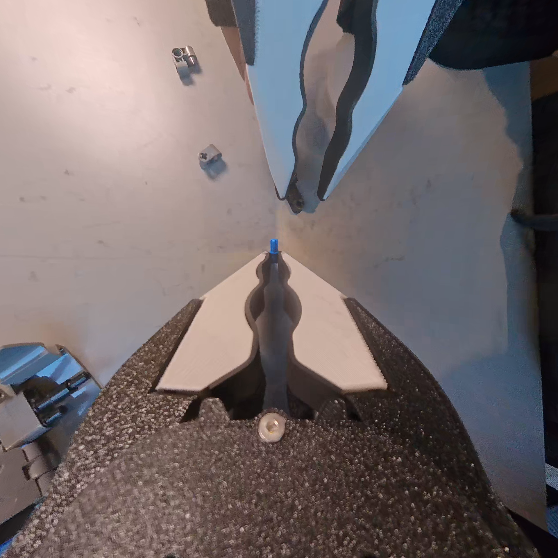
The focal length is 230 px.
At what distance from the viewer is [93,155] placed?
0.471 ft

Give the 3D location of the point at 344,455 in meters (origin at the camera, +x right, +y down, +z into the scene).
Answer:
(0.013, 0.036, 0.048)

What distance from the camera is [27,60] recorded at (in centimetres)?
14.3

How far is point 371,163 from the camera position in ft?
0.590

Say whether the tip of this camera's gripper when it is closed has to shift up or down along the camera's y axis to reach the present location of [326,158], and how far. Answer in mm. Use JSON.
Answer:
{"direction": "up", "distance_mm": 55}

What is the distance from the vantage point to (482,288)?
184mm

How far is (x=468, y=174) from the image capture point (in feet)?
0.641

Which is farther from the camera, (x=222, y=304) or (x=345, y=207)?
(x=345, y=207)

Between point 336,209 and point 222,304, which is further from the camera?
point 336,209

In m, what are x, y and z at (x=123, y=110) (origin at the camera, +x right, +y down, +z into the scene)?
(-0.100, -0.108, 0.150)

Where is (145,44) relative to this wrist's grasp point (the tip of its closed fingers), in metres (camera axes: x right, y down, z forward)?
(-0.091, -0.144, 0.006)

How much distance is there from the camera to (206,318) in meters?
0.087

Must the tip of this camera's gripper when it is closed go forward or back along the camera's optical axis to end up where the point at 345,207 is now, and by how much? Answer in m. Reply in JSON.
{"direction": "forward", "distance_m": 0.019}

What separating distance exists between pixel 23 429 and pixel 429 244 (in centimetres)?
26.3

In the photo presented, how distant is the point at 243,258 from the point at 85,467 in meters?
0.118

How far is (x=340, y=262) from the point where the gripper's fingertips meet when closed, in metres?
0.045

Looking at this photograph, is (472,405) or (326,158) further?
(472,405)

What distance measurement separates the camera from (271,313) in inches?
5.97

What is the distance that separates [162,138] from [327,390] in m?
0.176

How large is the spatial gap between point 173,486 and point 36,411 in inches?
4.72

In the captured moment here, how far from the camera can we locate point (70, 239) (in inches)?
5.34

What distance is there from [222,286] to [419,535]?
0.295 feet

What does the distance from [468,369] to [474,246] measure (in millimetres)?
95

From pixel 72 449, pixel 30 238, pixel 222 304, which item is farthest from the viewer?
pixel 30 238

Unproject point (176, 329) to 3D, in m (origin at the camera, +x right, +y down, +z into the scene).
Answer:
(-0.036, 0.018, 0.082)

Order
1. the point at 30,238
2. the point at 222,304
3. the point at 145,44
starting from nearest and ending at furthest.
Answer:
1. the point at 222,304
2. the point at 30,238
3. the point at 145,44

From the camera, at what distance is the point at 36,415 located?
111 mm
